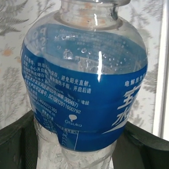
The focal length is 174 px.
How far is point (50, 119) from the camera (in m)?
0.084
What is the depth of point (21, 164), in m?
0.095
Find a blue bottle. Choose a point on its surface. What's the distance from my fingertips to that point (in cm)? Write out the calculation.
Where the fingertips would meet: pixel (74, 111), depth: about 14.9 cm
Blue bottle: pixel (83, 94), depth: about 6.6 cm
Ahead = object depth - fingertip depth = 6.6 - 14.9 = -8.3 cm
Right of the fingertips: about 0.3 cm
Down from the fingertips: about -1.7 cm
Total distance = sqrt(ahead^2 + right^2 + down^2) = sqrt((-8.3)^2 + 0.3^2 + (-1.7)^2) = 8.5 cm
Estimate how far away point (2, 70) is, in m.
0.349
